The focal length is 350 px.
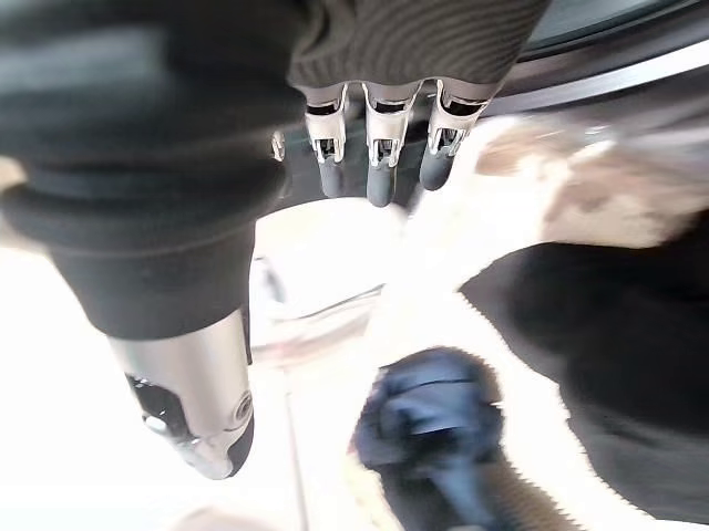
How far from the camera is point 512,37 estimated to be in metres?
0.08

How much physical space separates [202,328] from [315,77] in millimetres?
64

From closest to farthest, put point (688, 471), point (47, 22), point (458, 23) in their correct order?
point (47, 22) < point (458, 23) < point (688, 471)

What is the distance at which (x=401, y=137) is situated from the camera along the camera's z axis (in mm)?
156

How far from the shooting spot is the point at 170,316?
6.7cm

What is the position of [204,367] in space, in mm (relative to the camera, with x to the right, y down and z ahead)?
(-29, 19, 77)

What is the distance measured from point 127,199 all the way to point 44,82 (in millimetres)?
16

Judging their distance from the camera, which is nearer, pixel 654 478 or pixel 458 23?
pixel 458 23

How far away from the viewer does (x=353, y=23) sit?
6.6 centimetres

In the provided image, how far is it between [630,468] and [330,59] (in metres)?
0.26

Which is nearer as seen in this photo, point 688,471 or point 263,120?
point 263,120

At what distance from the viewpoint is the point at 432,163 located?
0.16 meters

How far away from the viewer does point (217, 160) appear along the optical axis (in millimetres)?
56

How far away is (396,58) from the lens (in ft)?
0.26

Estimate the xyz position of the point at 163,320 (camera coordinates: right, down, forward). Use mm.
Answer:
(-33, 7, 67)

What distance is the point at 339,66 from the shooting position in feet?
0.26

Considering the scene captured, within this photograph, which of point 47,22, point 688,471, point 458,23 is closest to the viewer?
point 47,22

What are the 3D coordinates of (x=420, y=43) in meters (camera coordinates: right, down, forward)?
(0.018, -0.051, 0.075)

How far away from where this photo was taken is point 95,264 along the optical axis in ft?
0.19

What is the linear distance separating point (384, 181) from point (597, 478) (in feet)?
0.76

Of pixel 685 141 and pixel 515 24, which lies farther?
pixel 685 141

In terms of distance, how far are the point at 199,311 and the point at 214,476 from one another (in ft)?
0.18

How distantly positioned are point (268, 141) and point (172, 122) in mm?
18
